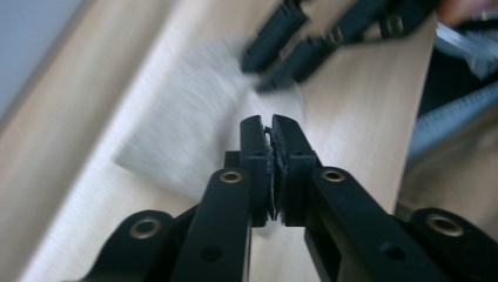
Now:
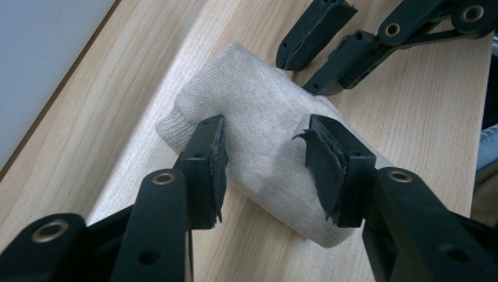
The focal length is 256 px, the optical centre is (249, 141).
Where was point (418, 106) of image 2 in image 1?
[366, 99]
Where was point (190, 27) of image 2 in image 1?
out of view
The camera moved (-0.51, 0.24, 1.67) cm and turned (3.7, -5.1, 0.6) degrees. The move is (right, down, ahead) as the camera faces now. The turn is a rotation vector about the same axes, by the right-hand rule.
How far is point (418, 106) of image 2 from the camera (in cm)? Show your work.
In image 1: (366, 99)
Lens distortion: small
Corrected for the turn = (366, 99) rotated by (-3.7, 5.1, -0.6) degrees = (393, 113)
Parallax in x = 393 - 418 = -25 px
Pixels from centre = 393 - 249 = 144 px
Depth = (focal length * move right - pixels from centre * move ahead) / parallax = (256 * (-0.51) - 144 * 1.67) / (-25) = (-130.56 - 240.48) / (-25) = -371.04 / (-25) = 14.8 cm
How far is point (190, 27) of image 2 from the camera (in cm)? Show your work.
In image 1: out of view, so can't triangulate
Depth ~ 14.8 cm
